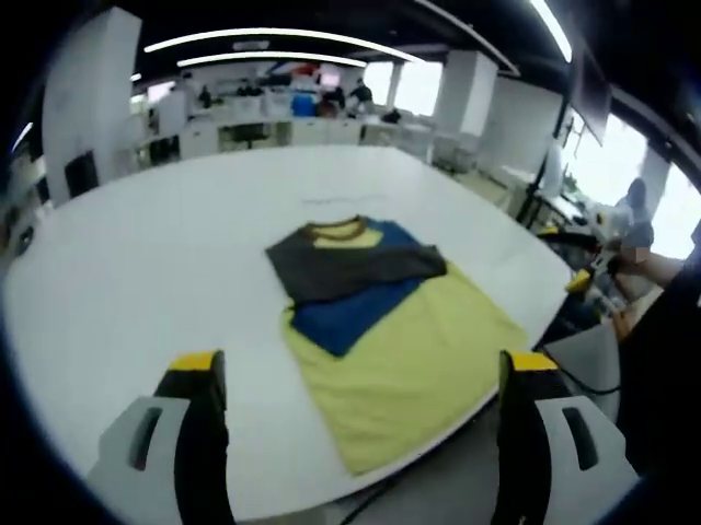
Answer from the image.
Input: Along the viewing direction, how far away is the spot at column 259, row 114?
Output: Maybe 185.5cm.
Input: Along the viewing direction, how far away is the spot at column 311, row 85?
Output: Maybe 457.1cm.
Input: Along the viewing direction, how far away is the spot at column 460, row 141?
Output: Maybe 318.6cm.
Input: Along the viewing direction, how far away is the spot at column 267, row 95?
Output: Maybe 182.1cm.
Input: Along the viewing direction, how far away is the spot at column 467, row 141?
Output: Maybe 317.7cm.
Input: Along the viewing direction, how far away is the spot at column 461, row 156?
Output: Maybe 304.8cm.
